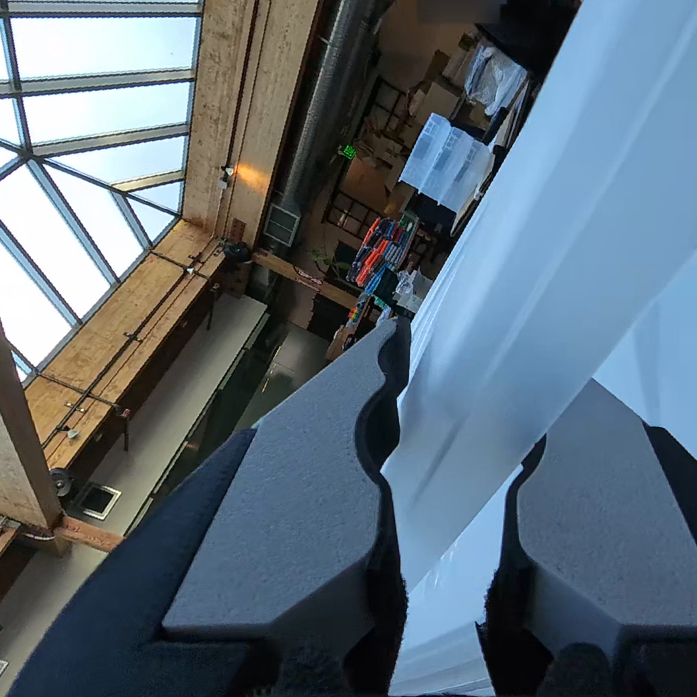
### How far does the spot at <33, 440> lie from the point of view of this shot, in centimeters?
Approximately 479.9 centimeters

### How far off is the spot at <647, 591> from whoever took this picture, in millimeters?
Approximately 59 millimeters

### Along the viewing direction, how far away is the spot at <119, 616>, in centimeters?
Approximately 7.1 centimeters

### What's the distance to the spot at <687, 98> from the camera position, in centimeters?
Approximately 5.8 centimeters

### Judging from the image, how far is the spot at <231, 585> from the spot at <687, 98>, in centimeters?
Approximately 8.3 centimeters

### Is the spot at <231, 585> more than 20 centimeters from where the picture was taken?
No

